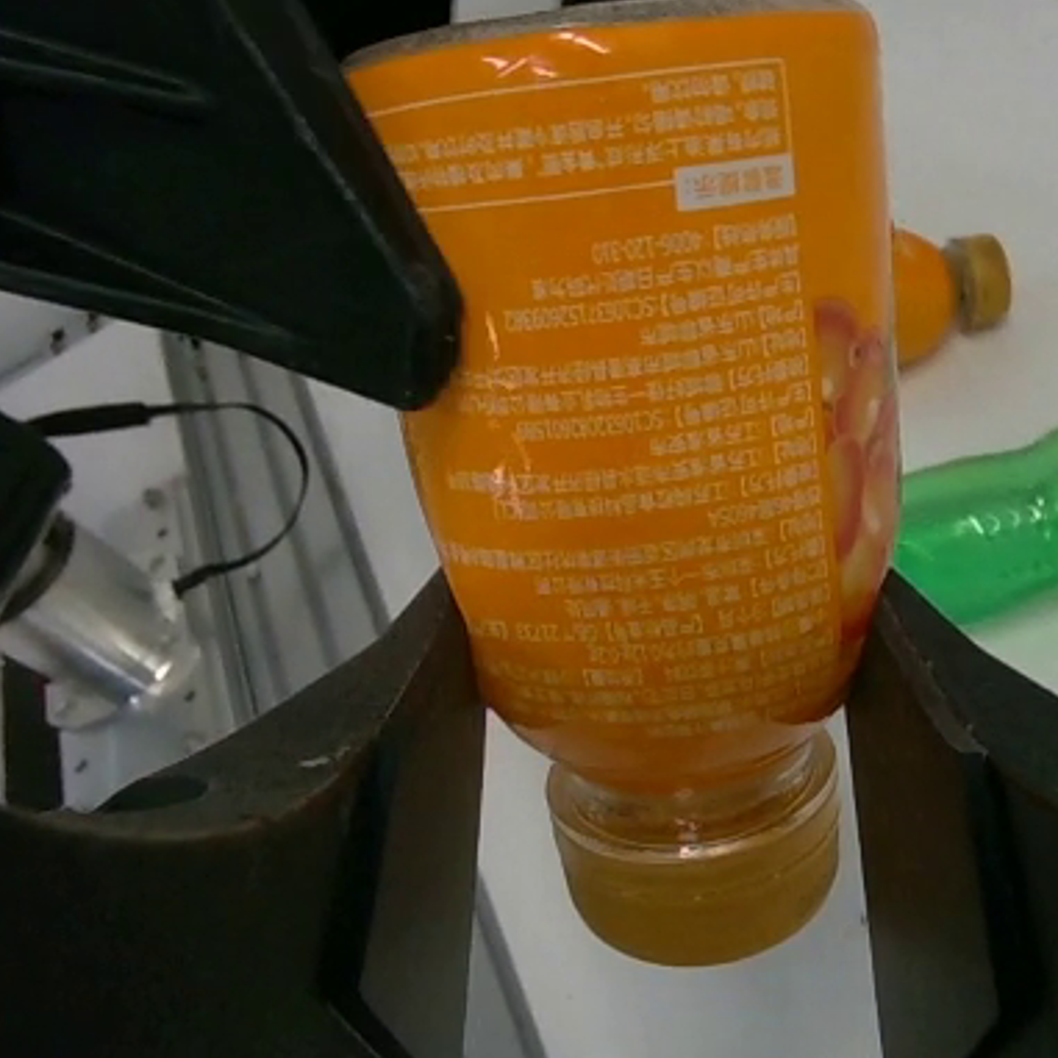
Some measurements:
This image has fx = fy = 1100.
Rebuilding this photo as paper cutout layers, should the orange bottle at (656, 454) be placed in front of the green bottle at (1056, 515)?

yes

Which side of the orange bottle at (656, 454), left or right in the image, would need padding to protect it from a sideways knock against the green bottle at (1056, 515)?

right

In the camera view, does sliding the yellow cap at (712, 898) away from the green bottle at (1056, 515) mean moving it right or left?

left

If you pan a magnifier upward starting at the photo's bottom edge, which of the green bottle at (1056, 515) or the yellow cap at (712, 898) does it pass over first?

the yellow cap

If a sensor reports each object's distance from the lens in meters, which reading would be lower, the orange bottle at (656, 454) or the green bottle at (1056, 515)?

the orange bottle

